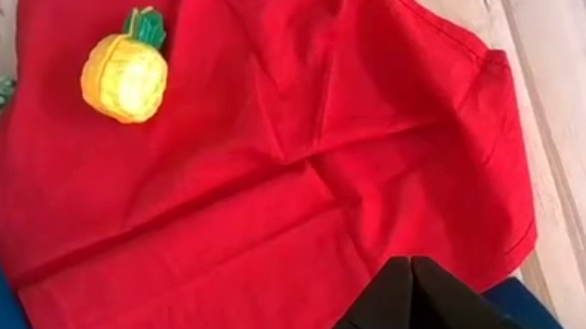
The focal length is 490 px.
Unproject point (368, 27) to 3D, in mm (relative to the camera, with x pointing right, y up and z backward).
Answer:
(55, 98, -351)

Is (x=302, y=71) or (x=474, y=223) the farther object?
(x=302, y=71)

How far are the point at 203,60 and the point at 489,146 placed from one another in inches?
8.24

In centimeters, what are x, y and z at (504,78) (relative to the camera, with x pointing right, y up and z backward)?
(15.1, 6.2, -33.4)

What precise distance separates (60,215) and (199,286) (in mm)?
106

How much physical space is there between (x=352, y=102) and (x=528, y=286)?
19.0cm

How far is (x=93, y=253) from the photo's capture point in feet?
1.172

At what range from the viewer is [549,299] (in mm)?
338

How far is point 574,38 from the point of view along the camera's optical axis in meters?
0.349

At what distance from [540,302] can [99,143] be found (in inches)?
13.20

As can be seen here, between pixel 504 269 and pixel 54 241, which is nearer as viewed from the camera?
pixel 504 269

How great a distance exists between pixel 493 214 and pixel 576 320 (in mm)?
113

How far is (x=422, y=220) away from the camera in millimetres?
343

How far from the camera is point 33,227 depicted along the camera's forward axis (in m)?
0.361

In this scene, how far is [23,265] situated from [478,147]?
322 mm

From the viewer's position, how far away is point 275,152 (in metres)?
0.337

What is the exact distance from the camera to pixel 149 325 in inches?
13.92

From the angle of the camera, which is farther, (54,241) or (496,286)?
(54,241)

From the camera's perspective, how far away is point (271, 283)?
35.0 cm

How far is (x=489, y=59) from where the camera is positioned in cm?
34.1

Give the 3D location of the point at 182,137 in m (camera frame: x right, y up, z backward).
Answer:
(-0.075, 0.018, -0.357)
